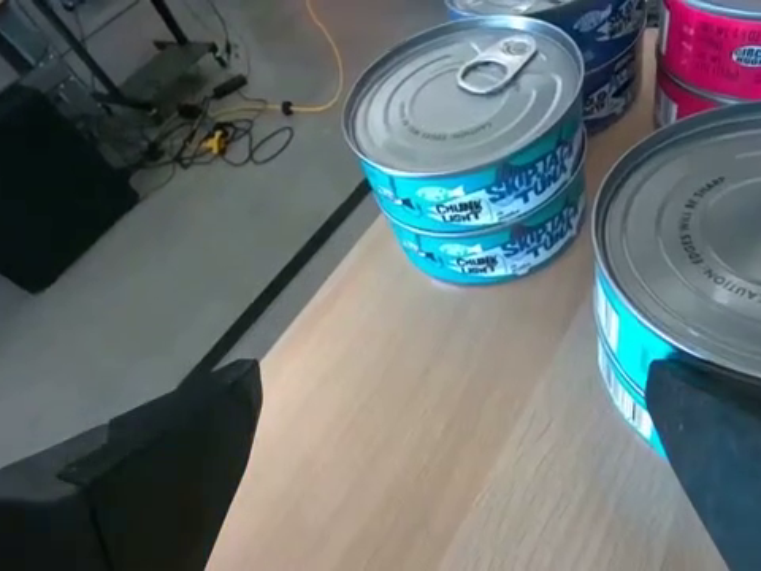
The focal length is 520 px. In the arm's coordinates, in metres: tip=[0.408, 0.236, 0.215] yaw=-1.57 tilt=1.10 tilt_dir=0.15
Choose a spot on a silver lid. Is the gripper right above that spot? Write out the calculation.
Silver lid: pixel (471, 88)
Where the gripper would land: (505, 483)
Gap right in the picture ≈ 0.013 m, after correcting for the viewing angle (in raw pixels, the point is left of the landing spot)
Gap up in the picture ≈ 0.111 m
Picture right, in the arm's axes = (cos(yaw), sin(yaw)) = (cos(-1.57), sin(-1.57)) = (0.001, -1.000)
Picture up, in the arm's axes = (-sin(yaw), cos(yaw)) = (1.000, 0.001)
Move = gap right × picture right + gap up × picture up = 0.013 × (0.001, -1.000) + 0.111 × (1.000, 0.001) = (0.111, -0.013) m
Goal = tip + move = (0.408, 0.236) + (0.111, -0.013) = (0.519, 0.223) m
Distance to move = √(0.111² + (-0.013)²) = 0.112 m
Lined up (within 0.02 m)? 0.112 ≥ 0.02, so no
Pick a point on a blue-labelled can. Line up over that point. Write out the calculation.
Blue-labelled can: pixel (489, 256)
Where the gripper would land: (505, 483)
Gap right in the picture ≈ 0.007 m, after correcting for the viewing angle (in raw pixels, the point is left of the landing spot)
Gap up in the picture ≈ 0.074 m
Picture right, in the arm's axes = (cos(yaw), sin(yaw)) = (cos(-1.57), sin(-1.57)) = (0.001, -1.000)
Picture up, in the arm's axes = (-sin(yaw), cos(yaw)) = (1.000, 0.001)
Move = gap right × picture right + gap up × picture up = 0.007 × (0.001, -1.000) + 0.074 × (1.000, 0.001) = (0.074, -0.007) m
Goal = tip + move = (0.408, 0.236) + (0.074, -0.007) = (0.482, 0.229) m
Distance to move = √(0.074² + (-0.007)²) = 0.074 m
Lined up already (within 0.02 m)? 0.074 ≥ 0.02, so no
